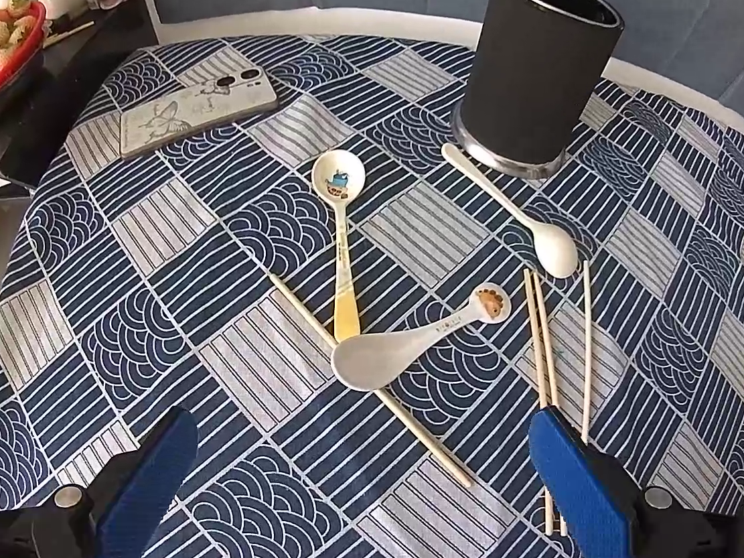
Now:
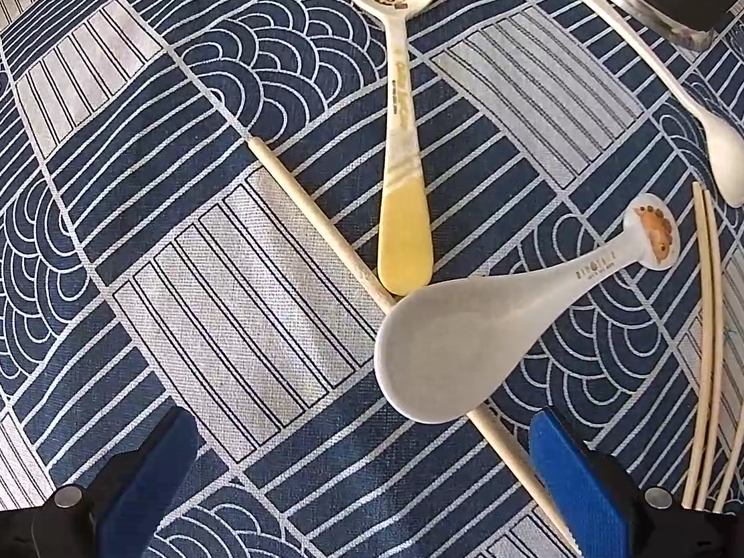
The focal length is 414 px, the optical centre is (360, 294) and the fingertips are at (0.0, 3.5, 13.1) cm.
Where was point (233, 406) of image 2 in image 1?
[265, 402]
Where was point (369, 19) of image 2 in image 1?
[327, 206]
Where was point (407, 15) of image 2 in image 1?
[346, 203]
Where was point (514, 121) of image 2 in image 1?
[404, 256]
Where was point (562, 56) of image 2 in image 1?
[436, 212]
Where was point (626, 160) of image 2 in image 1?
[474, 265]
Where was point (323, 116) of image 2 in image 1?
[306, 263]
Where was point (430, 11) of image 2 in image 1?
[360, 196]
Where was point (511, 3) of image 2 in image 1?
[409, 182]
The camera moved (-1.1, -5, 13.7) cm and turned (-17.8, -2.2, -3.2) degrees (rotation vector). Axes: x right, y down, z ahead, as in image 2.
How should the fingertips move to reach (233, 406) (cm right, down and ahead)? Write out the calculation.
In image 1: (265, 402)
Lens distortion: small
Without the rotation = (265, 402) rotated by (17.8, 2.2, 3.2) degrees = (282, 266)
Parallax in y = 266 − 406 = -140 px
Pixels from centre = 266 − 294 = -28 px
Depth = (focal length × move down − pixels from centre × move ahead) / parallax = (414 × (-5) − (-28) × 13.7) / (-140) = (-2070 − (-383.6)) / (-140) = -1686.4 / (-140) = 12.0 cm
Right of the camera ≈ -4.0 cm
Down from the camera ≈ 3.5 cm
From the fingertips = (right, down, depth) − fingertips = (-4.0, 3.5, 12.0) − (0.0, 3.5, 13.1) = (-4.0, 0.0, -1.1) cm
Would the fingertips close on that exact spot? maybe
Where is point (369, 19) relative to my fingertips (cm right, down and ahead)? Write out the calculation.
In image 1: (327, 206)
Lens distortion: too large to triangulate
Estimated depth ≈ 14.3 cm
Right of the camera ≈ 0.4 cm
Down from the camera ≈ -11.4 cm
From the fingertips = (right, down, depth) − fingertips = (0.4, -11.4, 14.3) − (0.0, 3.5, 13.1) = (0.4, -14.9, 1.2) cm
Would the fingertips close on that exact spot? no
